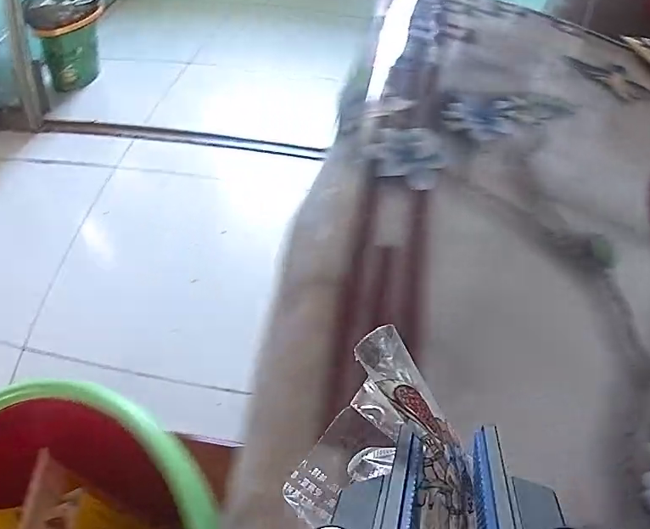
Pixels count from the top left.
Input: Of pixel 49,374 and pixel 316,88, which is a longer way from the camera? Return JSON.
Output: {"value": "pixel 316,88"}
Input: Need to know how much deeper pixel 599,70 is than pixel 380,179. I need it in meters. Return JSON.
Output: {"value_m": 0.173}
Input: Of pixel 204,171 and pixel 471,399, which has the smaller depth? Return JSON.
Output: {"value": "pixel 471,399"}
